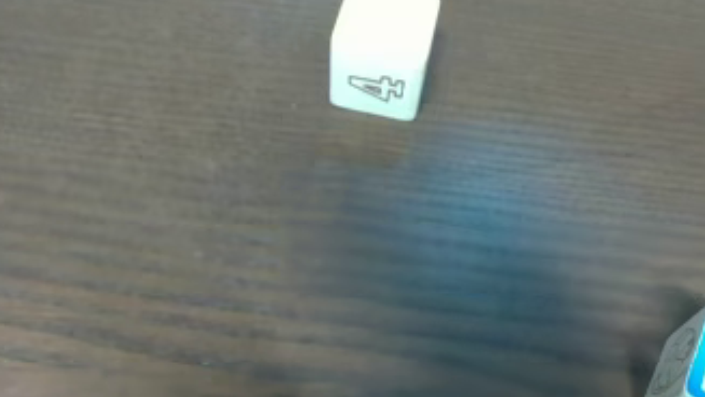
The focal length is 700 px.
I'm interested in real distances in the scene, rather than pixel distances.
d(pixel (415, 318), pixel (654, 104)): 12.2 centimetres
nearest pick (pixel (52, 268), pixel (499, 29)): pixel (52, 268)
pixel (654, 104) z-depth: 24.3 centimetres
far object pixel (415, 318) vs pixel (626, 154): pixel (626, 154)
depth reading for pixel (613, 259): 21.1 centimetres
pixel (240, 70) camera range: 24.2 centimetres
